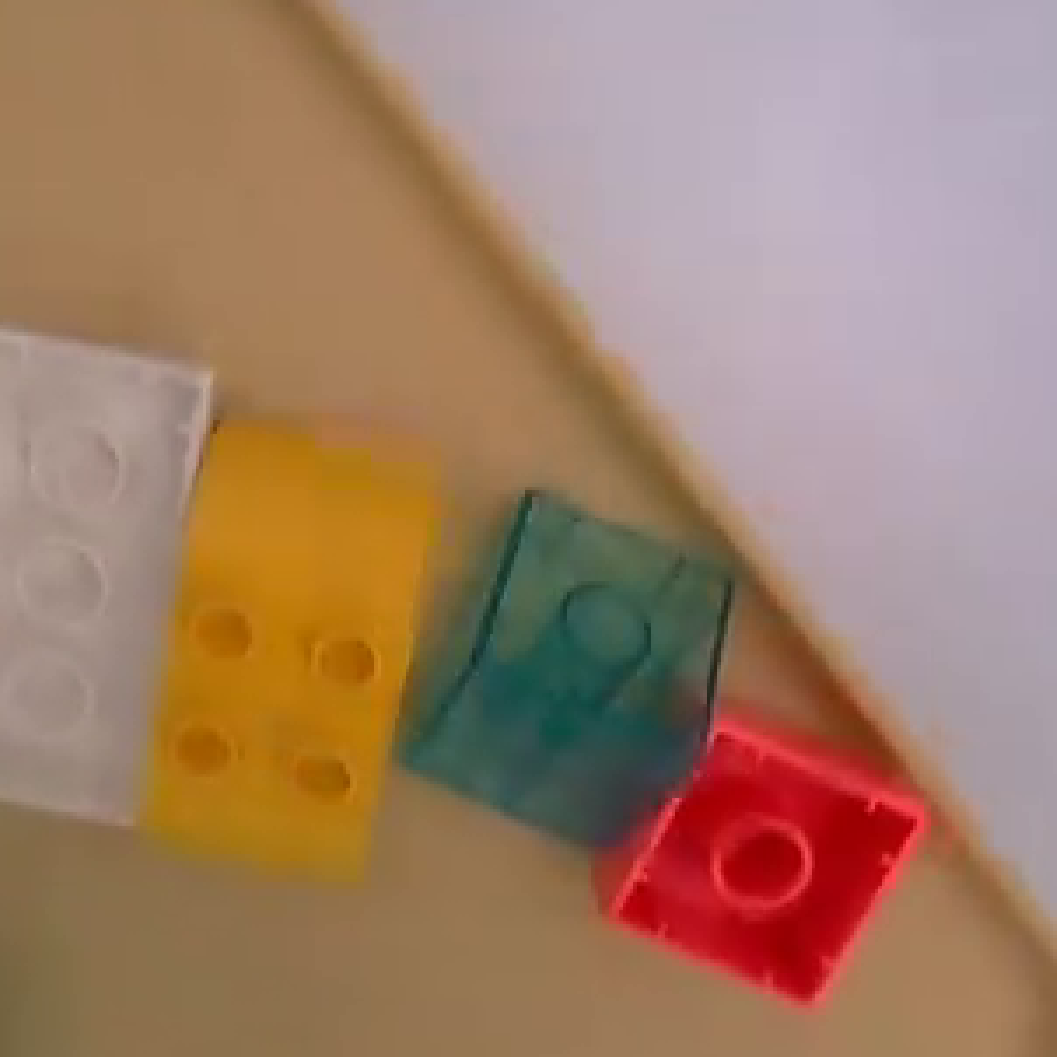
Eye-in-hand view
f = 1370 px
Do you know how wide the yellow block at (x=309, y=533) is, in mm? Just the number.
31
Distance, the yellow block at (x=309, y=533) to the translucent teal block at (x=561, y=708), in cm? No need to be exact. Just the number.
4
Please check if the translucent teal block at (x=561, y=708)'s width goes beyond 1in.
yes
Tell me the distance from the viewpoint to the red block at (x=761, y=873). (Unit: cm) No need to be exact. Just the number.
18
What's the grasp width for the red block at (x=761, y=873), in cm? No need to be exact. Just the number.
3
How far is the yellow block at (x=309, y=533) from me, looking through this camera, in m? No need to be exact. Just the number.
0.18
